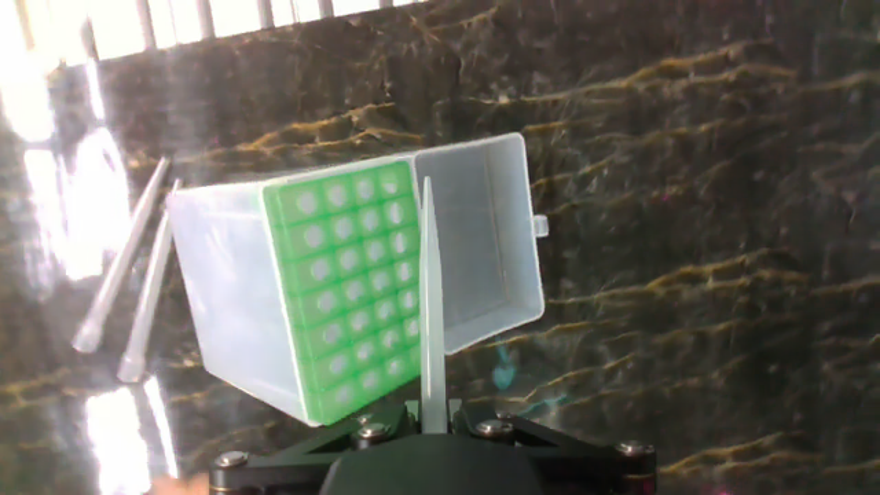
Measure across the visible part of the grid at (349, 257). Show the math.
Actual span ≈ 11.6 cm
Endpoints: (335, 176), (376, 398)
Apparent span = √((376 − 335)² + (398 − 176)²) = 226 px
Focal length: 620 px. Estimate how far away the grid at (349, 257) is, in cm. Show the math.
Depth = focal length × actual span / apparent span = 620 × 11.6 / 226 = 31.8 cm
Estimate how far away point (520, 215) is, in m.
0.432
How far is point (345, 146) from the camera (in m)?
0.427
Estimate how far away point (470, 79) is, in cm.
42.0
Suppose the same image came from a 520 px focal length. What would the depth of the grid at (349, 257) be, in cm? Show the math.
Depth = focal length × actual span / apparent span = 520 × 11.6 / 226 = 26.7 cm
